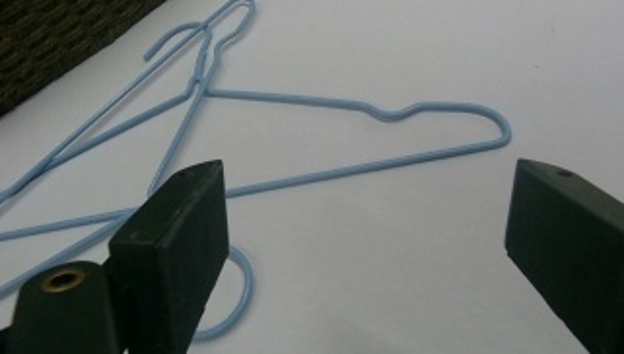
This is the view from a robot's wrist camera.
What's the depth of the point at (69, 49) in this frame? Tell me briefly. From the lens, the point at (69, 49) is about 37.1 centimeters away.
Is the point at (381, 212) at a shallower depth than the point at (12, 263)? Yes
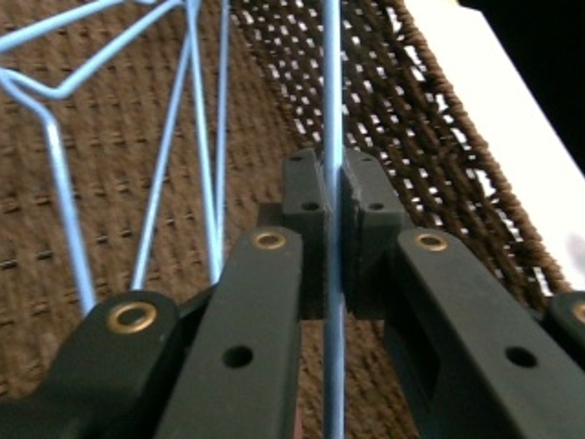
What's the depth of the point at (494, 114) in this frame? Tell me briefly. From the lens, the point at (494, 114) is about 52.2 centimeters away.
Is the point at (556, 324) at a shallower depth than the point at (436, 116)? Yes
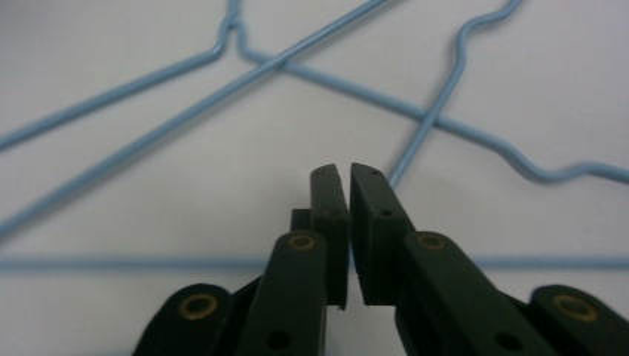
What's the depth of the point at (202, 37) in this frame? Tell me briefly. From the lens, the point at (202, 37) is about 15.7 centimeters away.
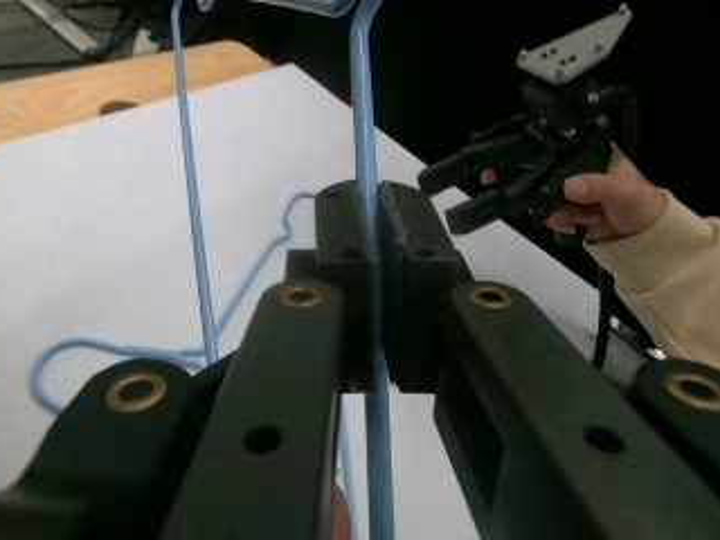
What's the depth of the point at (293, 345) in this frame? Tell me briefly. From the lens, the point at (293, 345) is about 6.7 centimeters away.
